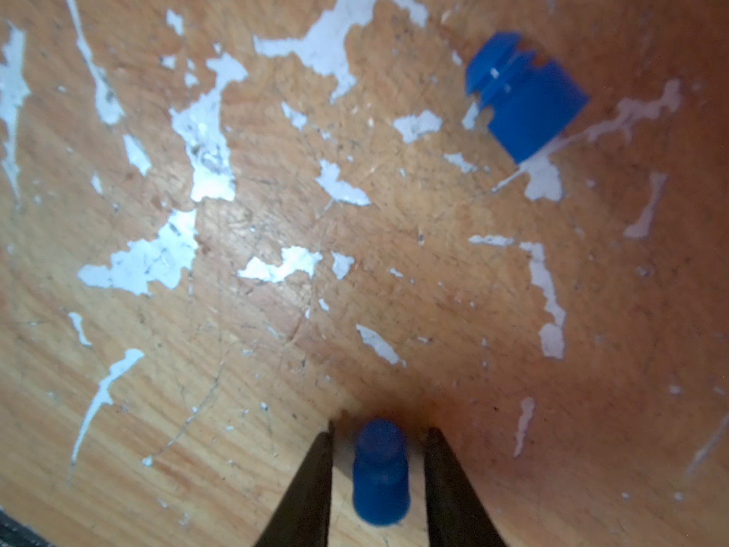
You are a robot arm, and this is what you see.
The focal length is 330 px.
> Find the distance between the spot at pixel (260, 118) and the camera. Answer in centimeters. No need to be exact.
Its depth is about 8 cm.
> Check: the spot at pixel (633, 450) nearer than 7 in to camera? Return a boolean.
True
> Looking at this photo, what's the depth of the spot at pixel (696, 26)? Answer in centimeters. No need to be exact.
The spot at pixel (696, 26) sits about 6 cm away.
